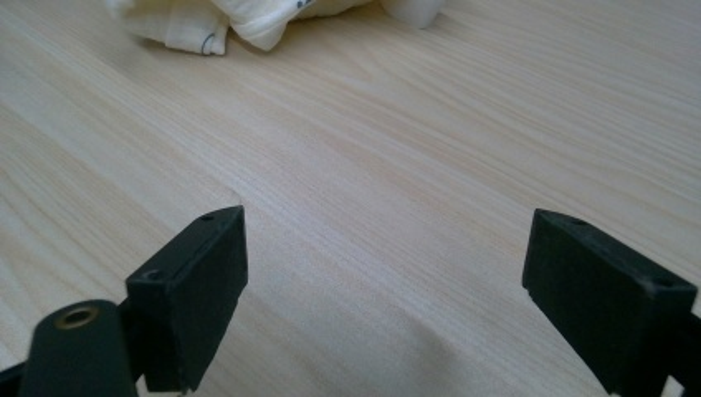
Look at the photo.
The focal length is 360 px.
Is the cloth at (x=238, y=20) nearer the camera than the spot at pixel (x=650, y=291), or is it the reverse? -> It looks like the spot at pixel (x=650, y=291) is nearer.
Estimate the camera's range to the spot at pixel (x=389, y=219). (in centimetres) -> The depth is 15.1 cm.
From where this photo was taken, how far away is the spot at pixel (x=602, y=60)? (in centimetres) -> Around 25.4 cm.
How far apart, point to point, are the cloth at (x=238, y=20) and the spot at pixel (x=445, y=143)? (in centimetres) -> Roughly 12.9 cm.
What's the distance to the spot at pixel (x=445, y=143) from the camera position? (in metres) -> The camera is 0.182 m from the spot at pixel (x=445, y=143).
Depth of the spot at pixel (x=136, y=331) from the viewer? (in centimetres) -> 6.3 cm, roughly.
